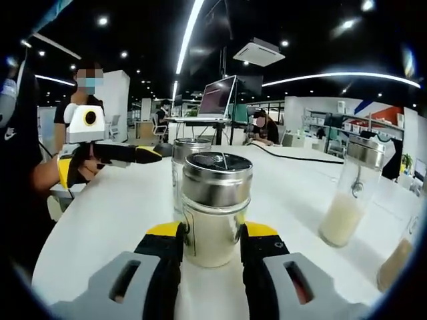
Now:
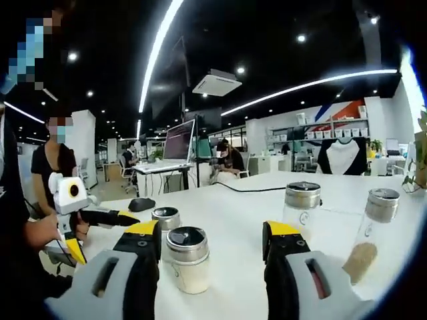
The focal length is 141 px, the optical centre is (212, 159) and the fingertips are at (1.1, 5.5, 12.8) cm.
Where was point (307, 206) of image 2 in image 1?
[372, 163]
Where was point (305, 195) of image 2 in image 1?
[371, 146]
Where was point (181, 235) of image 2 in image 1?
[210, 157]
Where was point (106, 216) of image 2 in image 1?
[122, 150]
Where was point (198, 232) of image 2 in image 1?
[241, 157]
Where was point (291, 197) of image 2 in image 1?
[354, 146]
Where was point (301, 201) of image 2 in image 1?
[366, 152]
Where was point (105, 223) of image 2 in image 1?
[119, 159]
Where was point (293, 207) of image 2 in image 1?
[355, 161]
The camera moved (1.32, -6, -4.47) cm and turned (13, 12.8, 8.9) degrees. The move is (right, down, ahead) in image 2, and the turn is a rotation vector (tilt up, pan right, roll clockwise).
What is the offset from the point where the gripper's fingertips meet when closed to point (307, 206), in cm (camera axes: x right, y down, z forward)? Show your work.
Match in image 1: (372, 163)
Lens distortion: too large to triangulate
Estimated depth ≈ 14.0 cm
Right of the camera ≈ 11.9 cm
Down from the camera ≈ 5.9 cm
From the fingertips = (right, down, depth) - fingertips = (11.9, 5.9, 14.0) - (1.1, 5.5, 12.8) = (10.8, 0.4, 1.2) cm
If I closed now, would that point be between the fingertips? no
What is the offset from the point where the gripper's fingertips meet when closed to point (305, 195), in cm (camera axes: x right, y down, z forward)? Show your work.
Match in image 1: (371, 146)
Lens distortion: too large to triangulate
Estimated depth ≈ 14.3 cm
Right of the camera ≈ 11.6 cm
Down from the camera ≈ 4.5 cm
From the fingertips = (right, down, depth) - fingertips = (11.6, 4.5, 14.3) - (1.1, 5.5, 12.8) = (10.5, -1.0, 1.5) cm
If I closed now, would that point be between the fingertips? no
